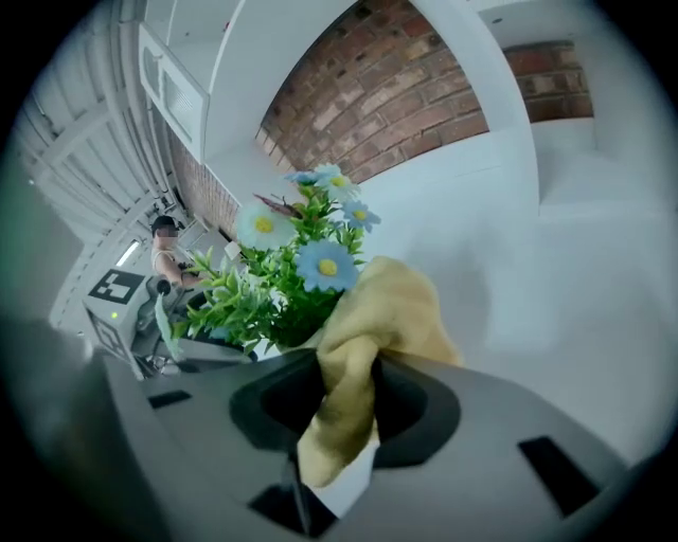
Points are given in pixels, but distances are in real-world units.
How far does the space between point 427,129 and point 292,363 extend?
1.864 ft

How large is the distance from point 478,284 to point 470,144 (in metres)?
0.349

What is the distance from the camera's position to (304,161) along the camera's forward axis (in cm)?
61.1

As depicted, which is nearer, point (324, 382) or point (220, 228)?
point (324, 382)

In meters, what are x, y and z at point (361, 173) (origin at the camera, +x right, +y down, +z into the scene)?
(0.066, -0.356, 0.542)

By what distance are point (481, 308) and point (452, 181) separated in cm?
29.4

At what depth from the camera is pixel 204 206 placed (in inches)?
72.06

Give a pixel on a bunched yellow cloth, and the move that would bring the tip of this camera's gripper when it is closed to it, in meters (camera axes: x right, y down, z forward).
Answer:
[369, 328], offset (0.022, -0.018, -0.016)

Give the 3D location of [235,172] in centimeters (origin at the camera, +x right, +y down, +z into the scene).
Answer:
(-41.6, -37.2, 49.1)

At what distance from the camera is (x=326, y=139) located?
49.1 centimetres

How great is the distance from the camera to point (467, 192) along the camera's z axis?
24.5cm

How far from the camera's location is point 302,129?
493 millimetres

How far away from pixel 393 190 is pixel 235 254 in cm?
210.2

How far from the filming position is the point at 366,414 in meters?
0.079

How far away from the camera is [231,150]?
0.470m

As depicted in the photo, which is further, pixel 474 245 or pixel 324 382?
pixel 474 245

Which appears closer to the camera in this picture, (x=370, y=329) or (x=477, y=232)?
(x=370, y=329)

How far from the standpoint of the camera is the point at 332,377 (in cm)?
8.5
